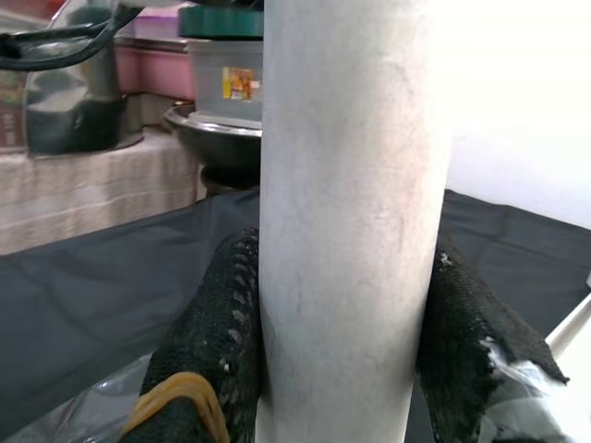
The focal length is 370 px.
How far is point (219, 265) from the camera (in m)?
0.072
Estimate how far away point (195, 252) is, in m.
0.393
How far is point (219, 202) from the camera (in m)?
0.521
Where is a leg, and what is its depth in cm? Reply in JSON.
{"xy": [346, 211], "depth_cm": 5.7}
